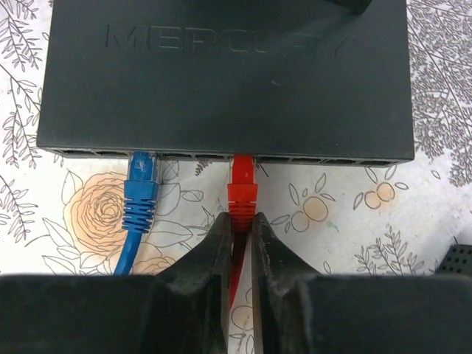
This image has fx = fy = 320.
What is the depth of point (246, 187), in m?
0.131
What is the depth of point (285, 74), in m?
0.136
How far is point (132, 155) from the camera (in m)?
0.137
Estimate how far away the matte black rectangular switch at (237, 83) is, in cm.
13.6
